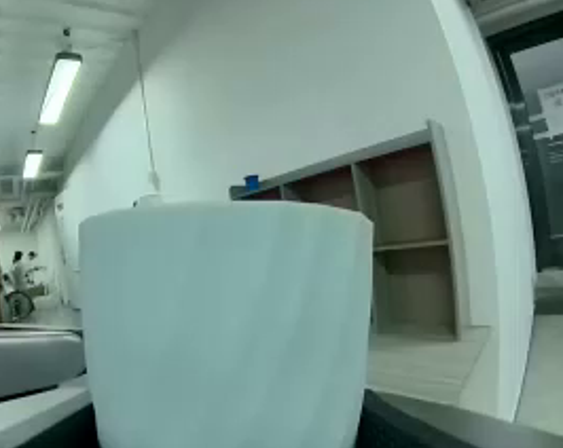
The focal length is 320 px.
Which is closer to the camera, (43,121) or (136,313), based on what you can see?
(136,313)

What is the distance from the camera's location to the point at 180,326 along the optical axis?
0.07 m

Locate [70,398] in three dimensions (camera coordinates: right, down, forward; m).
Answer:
(-0.066, 0.056, 0.080)

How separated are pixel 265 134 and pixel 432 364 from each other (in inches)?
44.30

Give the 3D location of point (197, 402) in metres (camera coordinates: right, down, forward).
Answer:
(-0.019, 0.043, 0.068)

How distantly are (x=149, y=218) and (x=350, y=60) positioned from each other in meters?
1.23

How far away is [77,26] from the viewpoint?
1969mm

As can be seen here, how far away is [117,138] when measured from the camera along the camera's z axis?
2.64 metres

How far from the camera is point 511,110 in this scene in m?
2.88

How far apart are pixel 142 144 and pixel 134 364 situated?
2532mm

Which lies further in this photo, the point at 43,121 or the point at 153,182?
the point at 43,121

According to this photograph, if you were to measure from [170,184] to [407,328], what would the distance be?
1687mm

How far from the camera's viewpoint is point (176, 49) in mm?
1870

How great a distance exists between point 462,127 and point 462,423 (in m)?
1.01

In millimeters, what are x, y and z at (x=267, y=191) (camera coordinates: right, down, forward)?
(-55, -136, 1315)

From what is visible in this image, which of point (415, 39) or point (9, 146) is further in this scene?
point (9, 146)

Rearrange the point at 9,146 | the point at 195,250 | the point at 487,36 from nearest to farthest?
1. the point at 195,250
2. the point at 487,36
3. the point at 9,146

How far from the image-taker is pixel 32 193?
12.247 feet

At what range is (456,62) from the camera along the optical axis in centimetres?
88.9

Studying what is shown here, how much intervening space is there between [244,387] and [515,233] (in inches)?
65.84

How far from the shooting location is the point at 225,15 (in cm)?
153.0

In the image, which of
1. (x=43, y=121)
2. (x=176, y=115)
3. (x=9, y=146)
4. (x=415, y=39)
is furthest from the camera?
(x=9, y=146)

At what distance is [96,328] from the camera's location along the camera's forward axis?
7.5cm
